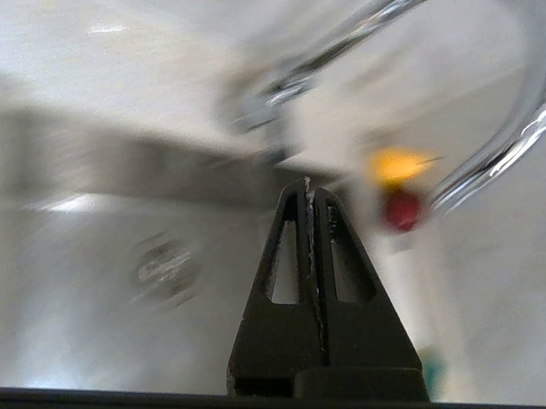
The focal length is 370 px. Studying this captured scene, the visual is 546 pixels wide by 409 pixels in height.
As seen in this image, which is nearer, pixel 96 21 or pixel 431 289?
pixel 96 21

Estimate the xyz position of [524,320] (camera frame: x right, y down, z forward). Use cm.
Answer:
(37.4, 17.2, 54.1)

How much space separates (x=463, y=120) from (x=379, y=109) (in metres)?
0.15

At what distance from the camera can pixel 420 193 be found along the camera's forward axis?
674mm

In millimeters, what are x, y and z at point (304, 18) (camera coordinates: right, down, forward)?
(35, -210, 417)

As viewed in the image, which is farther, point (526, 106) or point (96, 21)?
point (526, 106)

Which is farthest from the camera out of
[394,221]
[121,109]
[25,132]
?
[394,221]

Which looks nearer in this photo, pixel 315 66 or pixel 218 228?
pixel 315 66

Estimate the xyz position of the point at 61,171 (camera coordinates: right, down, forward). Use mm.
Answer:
(-191, -29, 329)

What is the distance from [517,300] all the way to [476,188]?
185 millimetres

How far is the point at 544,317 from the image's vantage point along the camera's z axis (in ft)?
1.73

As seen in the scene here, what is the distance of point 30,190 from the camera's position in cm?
29.7

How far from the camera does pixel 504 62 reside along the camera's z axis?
0.57m

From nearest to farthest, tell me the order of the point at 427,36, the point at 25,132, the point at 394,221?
1. the point at 25,132
2. the point at 427,36
3. the point at 394,221

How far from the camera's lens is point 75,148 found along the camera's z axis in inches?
13.47

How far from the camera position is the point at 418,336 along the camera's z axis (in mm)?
612

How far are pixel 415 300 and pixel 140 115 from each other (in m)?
0.53

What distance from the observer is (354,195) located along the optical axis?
64.9cm

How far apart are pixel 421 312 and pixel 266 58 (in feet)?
1.58

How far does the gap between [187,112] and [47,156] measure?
0.17 meters

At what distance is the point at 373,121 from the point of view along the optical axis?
69.5 cm

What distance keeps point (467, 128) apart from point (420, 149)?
8.5 centimetres

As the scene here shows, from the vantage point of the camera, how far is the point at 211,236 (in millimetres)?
647
